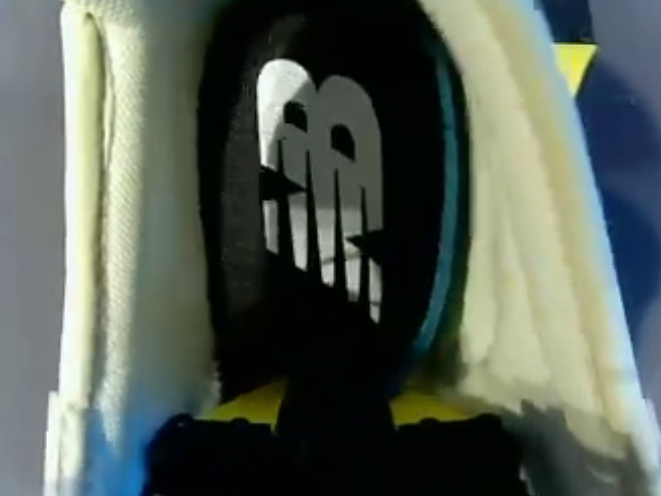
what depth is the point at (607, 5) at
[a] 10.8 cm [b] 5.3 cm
a

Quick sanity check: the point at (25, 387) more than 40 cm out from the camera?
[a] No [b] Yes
a

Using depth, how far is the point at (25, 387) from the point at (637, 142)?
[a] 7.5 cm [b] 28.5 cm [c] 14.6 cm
b

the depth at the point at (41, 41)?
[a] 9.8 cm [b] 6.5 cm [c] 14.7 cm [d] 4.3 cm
c

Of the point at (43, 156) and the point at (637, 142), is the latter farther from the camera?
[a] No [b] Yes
a

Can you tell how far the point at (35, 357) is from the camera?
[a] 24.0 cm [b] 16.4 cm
b

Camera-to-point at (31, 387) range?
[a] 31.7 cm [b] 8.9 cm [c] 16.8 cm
c

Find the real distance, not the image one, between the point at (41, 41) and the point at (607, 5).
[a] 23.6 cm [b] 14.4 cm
a

